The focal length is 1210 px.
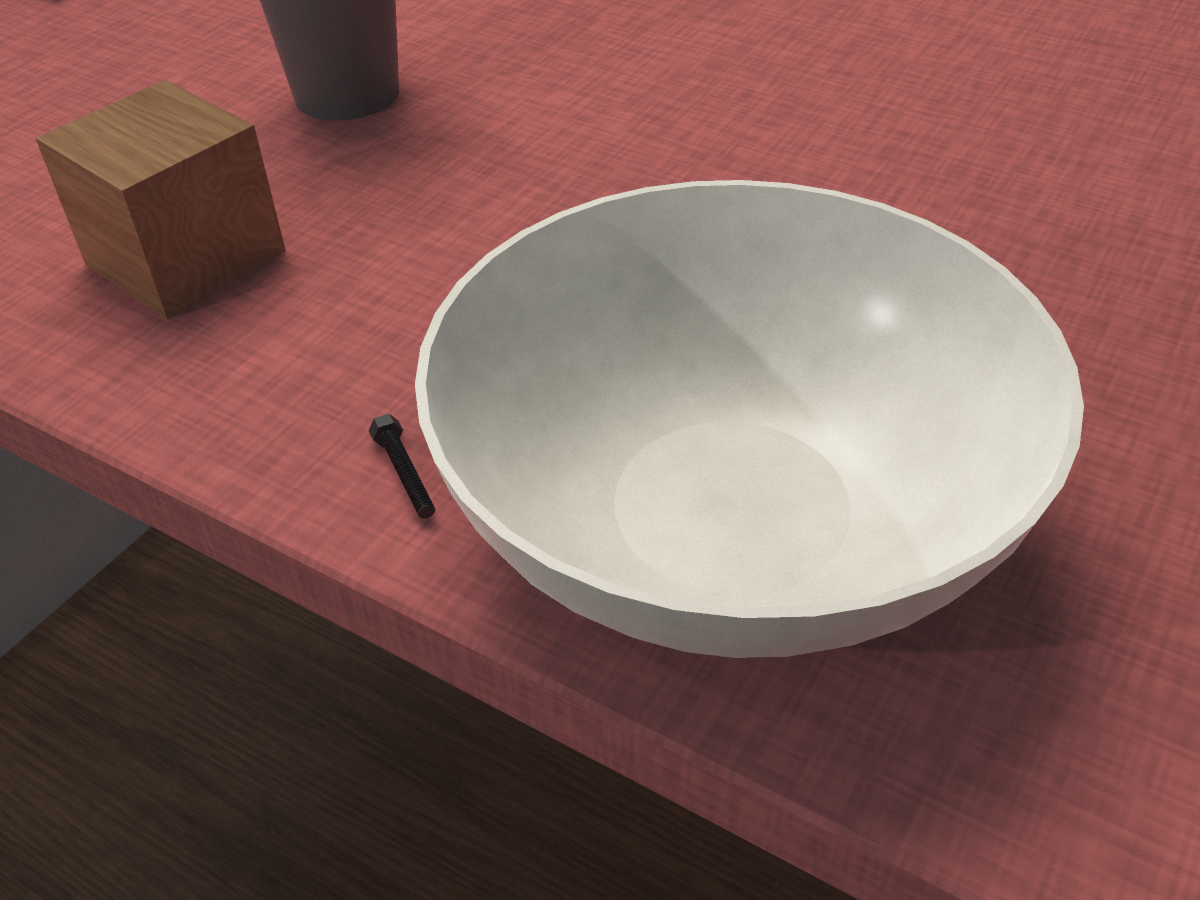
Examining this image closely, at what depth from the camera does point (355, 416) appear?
0.424m

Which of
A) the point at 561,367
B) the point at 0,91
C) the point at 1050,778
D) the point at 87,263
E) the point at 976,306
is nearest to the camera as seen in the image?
the point at 1050,778

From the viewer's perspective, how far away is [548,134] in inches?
21.95

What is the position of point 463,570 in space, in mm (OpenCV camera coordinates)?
(-42, 37, 373)

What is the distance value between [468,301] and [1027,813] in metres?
0.214

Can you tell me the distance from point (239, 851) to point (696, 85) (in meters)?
0.772

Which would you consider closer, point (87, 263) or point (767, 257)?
point (767, 257)

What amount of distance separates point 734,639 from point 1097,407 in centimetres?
20.0

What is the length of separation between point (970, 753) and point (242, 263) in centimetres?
32.8

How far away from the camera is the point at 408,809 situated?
1.058m

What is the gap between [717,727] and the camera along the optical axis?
33.1cm

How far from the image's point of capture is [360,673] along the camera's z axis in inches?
45.73

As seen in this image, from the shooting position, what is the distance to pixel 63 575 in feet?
4.002

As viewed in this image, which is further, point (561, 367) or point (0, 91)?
point (0, 91)

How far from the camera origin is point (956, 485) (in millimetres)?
365

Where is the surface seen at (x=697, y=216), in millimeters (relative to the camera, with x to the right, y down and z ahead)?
(33, -79, 412)

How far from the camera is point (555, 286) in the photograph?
1.318 ft
